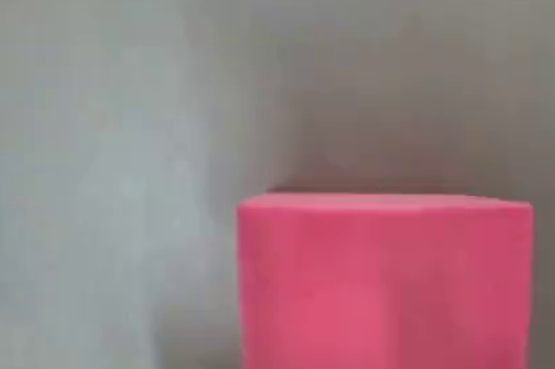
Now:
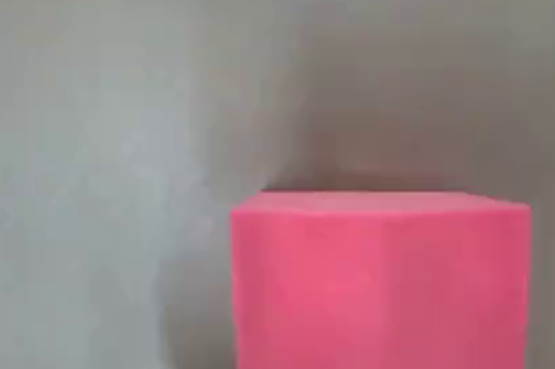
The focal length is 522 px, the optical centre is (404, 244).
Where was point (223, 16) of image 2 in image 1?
out of view
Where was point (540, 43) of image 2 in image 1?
out of view
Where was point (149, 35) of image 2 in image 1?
out of view
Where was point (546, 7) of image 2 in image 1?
out of view
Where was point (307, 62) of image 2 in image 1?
out of view
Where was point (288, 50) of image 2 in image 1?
out of view
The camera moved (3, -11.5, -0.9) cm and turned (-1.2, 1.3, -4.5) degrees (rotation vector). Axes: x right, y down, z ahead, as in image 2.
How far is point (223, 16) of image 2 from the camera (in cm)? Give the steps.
In image 1: out of view, so can't triangulate
Depth by eye ≈ 14.6 cm
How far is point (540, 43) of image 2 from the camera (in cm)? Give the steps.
In image 1: out of view, so can't triangulate
Depth by eye ≈ 16.3 cm
